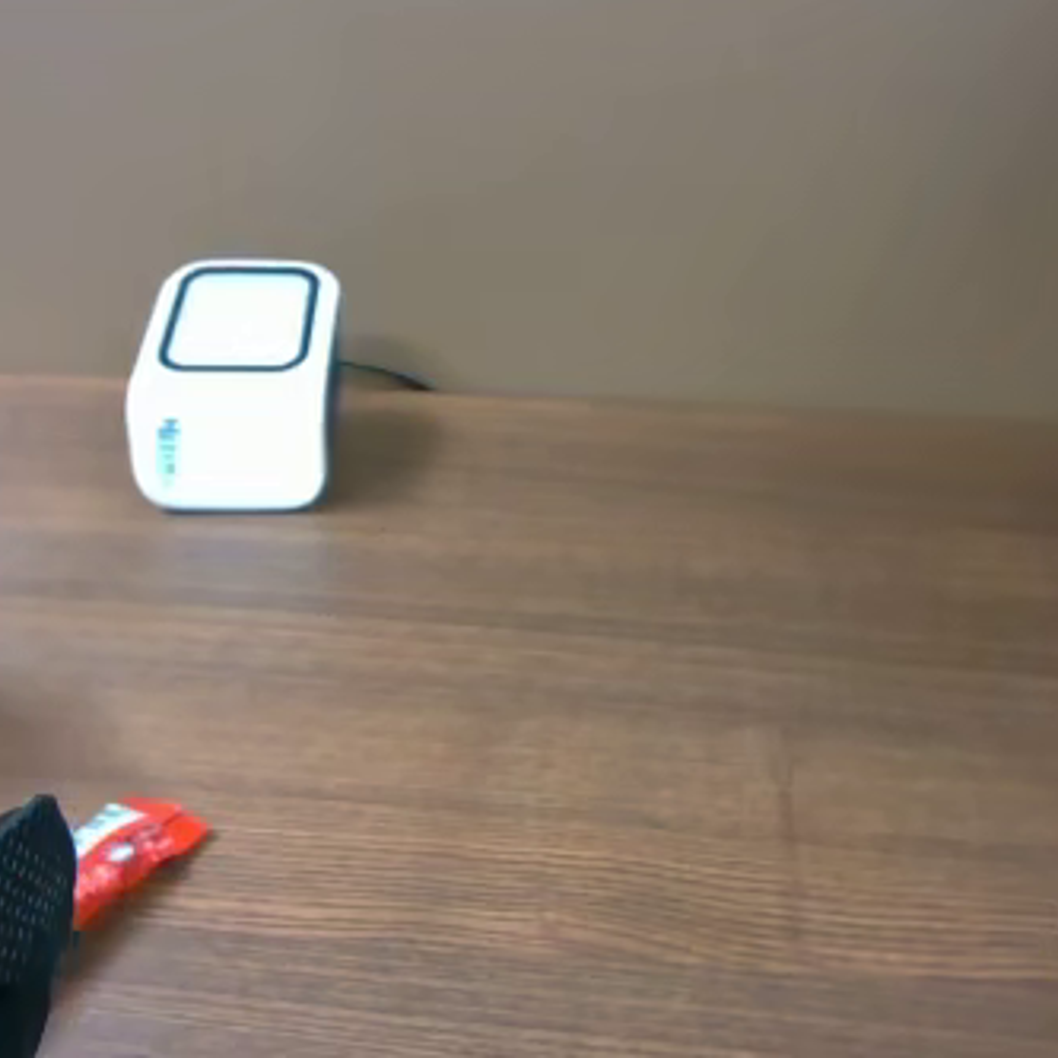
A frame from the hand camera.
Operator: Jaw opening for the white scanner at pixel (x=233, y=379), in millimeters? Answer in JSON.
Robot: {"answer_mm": 94}
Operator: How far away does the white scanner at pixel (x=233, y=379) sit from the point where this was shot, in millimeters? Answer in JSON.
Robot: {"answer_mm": 479}
